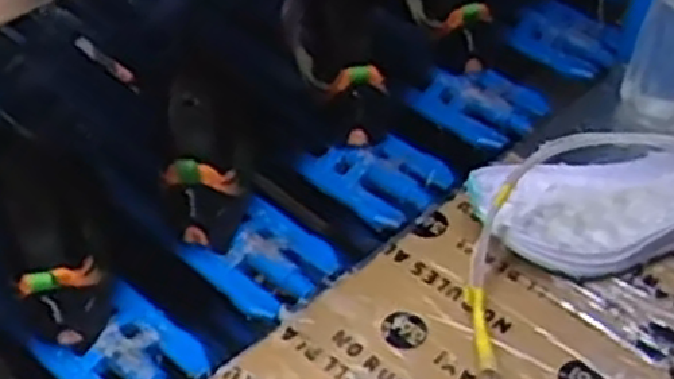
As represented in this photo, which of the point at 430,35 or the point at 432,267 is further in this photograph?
the point at 430,35

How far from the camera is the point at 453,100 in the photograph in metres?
1.008

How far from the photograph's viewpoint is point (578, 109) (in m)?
0.945

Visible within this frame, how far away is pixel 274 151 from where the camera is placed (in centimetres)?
96.3

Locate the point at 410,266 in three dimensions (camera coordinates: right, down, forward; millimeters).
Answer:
(59, 62, 804)

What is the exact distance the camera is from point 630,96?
3.035ft

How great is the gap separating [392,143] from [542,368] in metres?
0.303

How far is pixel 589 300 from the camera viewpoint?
30.96 inches

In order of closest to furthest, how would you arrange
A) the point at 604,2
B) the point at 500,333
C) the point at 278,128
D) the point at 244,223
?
the point at 500,333 < the point at 244,223 < the point at 278,128 < the point at 604,2

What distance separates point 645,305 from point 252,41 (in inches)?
24.04

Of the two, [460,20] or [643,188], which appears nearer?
[643,188]

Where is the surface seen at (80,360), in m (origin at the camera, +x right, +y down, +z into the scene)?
(-0.198, 0.133, 0.784)

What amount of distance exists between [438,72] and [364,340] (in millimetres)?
371

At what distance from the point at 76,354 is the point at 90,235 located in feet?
0.307

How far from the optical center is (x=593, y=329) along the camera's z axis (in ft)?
2.491

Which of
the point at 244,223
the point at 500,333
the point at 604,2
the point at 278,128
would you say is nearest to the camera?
the point at 500,333

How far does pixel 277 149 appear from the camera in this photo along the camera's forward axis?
3.165ft

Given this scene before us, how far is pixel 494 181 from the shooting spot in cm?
80.5

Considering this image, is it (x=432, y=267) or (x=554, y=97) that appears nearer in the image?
(x=432, y=267)

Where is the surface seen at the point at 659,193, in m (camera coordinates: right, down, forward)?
(0.264, 0.003, 0.813)

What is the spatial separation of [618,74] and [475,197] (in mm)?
241

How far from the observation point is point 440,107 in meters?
1.004
